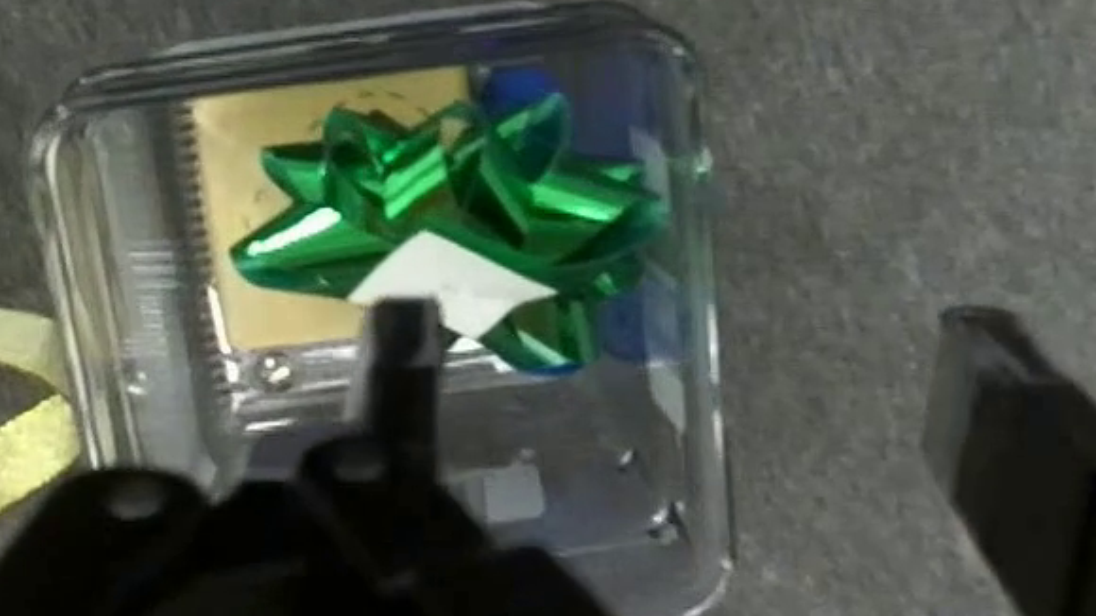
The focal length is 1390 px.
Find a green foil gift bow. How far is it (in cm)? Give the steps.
Position in the image: (475, 178)
Endpoints: (275, 147), (641, 263)
Size in the image = √((641 − 275)² + (263 − 147)²) = 384 px
Physical size ≈ 6.4 cm
Depth = focal length × physical size / size in the image = 1390 × 6.4 / 384 = 23.2 cm
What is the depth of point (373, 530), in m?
0.114
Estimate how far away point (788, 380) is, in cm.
33.3
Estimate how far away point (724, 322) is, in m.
0.328
